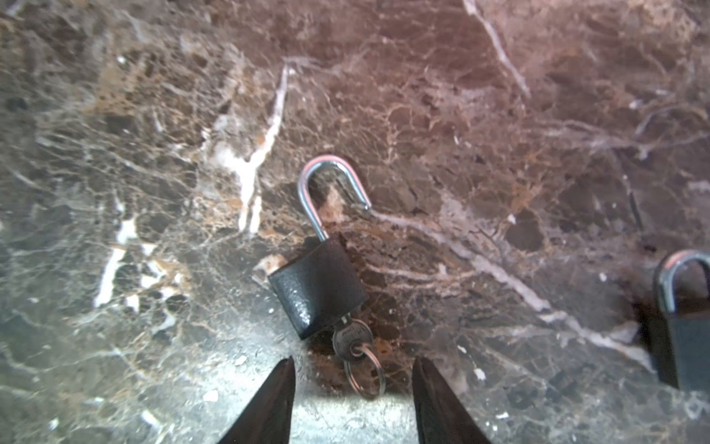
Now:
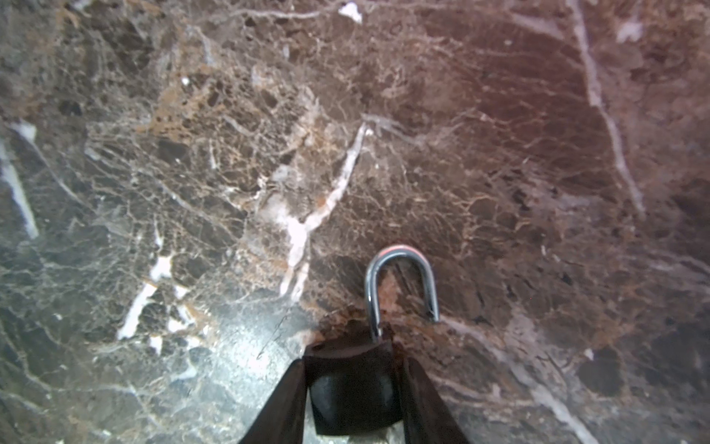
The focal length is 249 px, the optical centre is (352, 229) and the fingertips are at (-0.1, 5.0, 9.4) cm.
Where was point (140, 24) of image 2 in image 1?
[70, 17]
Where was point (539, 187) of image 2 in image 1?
[442, 88]
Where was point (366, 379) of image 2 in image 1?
[325, 272]
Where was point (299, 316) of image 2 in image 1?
[260, 245]
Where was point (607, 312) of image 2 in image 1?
[518, 180]
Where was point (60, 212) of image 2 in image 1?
[21, 201]
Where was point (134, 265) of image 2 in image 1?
[101, 235]
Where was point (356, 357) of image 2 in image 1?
[309, 256]
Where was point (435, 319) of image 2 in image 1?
[379, 219]
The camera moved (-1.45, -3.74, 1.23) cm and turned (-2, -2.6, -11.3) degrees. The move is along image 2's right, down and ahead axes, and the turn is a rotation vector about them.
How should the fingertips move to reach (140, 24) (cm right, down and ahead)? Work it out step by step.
Same point in image 1: (70, 17)
Lens distortion: small
Without the rotation = (70, 17) rotated by (2, 2.6, 11.3) degrees = (132, -38)
Disparity in y = -38 - 24 = -62 px
Pixels from centre = -38 - 229 = -267 px
Depth = (focal length * move down - pixels from centre * move ahead) / disparity = (249 * (-3.74) - (-267) * 1.23) / (-62) = (-931.26 - (-328.41)) / (-62) = -602.85 / (-62) = 9.7 cm
Right of the camera ~ -8.3 cm
Down from the camera ~ -7.6 cm
Offset = (right, down, depth) - fingertips = (-8.3, -7.6, 9.7) - (-0.1, 5.0, 9.4) = (-8.2, -12.6, 0.3) cm
If I closed now, would that point be between the fingertips? no
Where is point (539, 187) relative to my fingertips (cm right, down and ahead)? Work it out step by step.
Same point in image 1: (442, 88)
Lens distortion: small, but non-square pixels can throw off triangulation
Depth by eye ~ 9.3 cm
Right of the camera = (x - centre x) * depth / focal length = (539 - 352) * 9.3 / 249 = 7.0 cm
Down from the camera = (y - centre y) * depth / focal length = (187 - 229) * 9.3 / 249 = -1.6 cm
Offset = (right, down, depth) - fingertips = (7.0, -1.6, 9.3) - (-0.1, 5.0, 9.4) = (7.1, -6.6, -0.1) cm
If I closed now, would that point be between the fingertips? no
